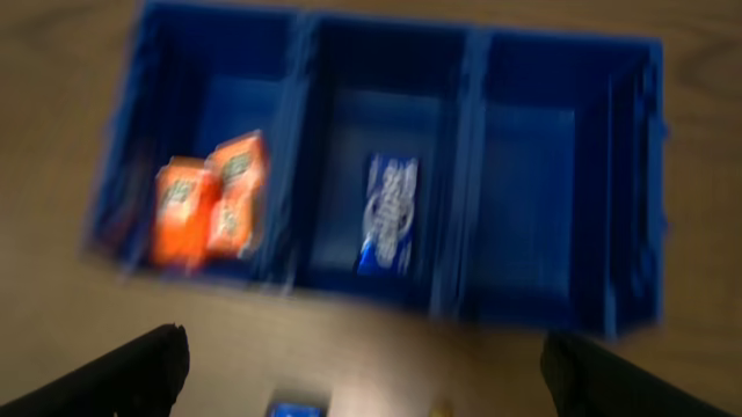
> Is the blue wrapped candy located at column 390, row 214 at a distance of less than 20 cm from the tips of the gripper fingers? (yes/no)
Yes
